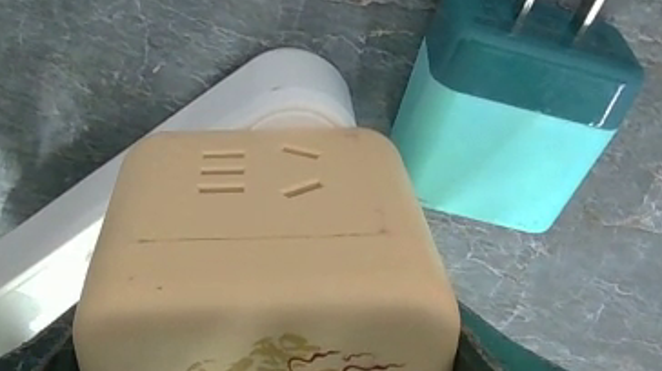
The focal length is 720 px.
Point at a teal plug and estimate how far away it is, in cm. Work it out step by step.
Pixel: (524, 86)
Edges: (420, 48), (623, 119)
Apparent size = sqrt((623 - 420)**2 + (119 - 48)**2) = 215 px
Real size ~ 4.3 cm
Distance = focal length * real size / apparent size = 720 * 4.3 / 215 = 14.4 cm
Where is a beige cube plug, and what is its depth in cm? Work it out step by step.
Pixel: (266, 328)
Edges: (75, 341), (459, 332)
Apparent size = sqrt((459 - 75)**2 + (341 - 332)**2) = 384 px
Real size ~ 5.3 cm
Distance = focal length * real size / apparent size = 720 * 5.3 / 384 = 9.9 cm
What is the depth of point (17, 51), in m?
0.18
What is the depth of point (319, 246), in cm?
10.5
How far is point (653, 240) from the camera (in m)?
0.19
